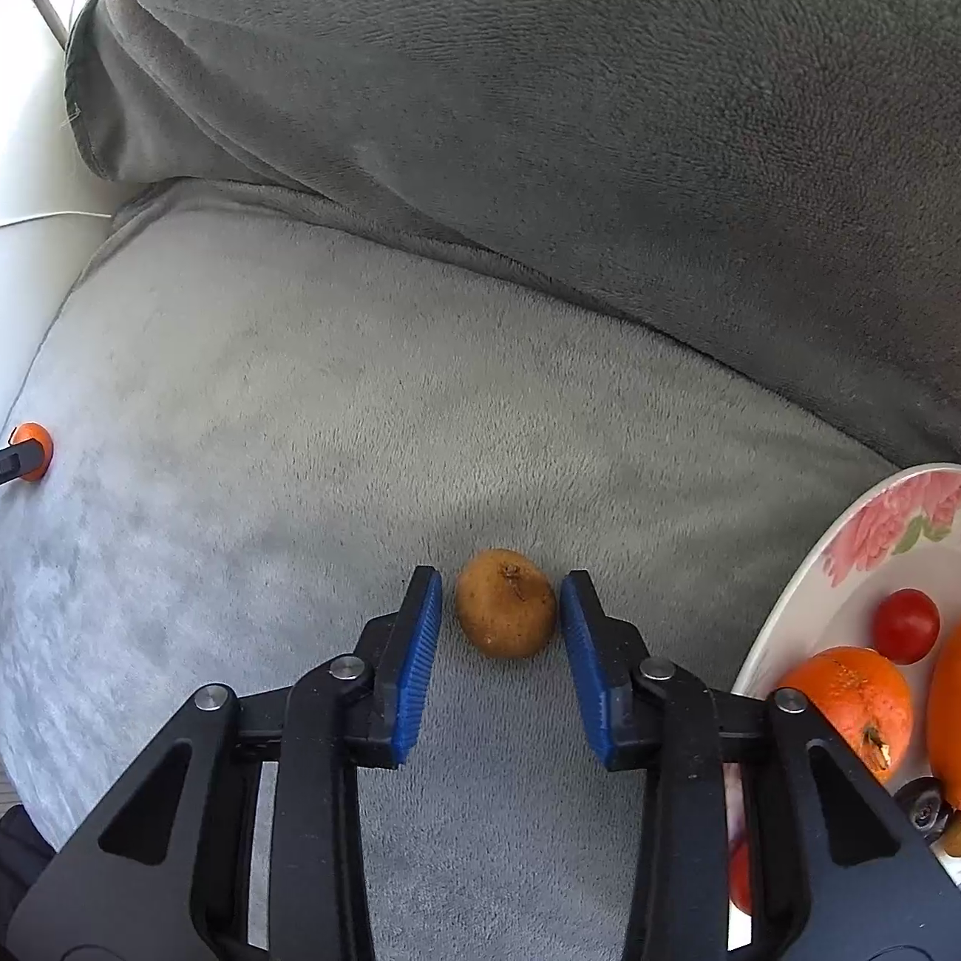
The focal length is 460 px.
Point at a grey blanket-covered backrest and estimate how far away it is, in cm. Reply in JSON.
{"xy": [840, 198], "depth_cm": 6.2}
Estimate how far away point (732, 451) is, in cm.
13.2
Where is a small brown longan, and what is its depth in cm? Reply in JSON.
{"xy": [503, 595], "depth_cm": 10.7}
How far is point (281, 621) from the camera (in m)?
0.135
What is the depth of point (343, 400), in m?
0.158
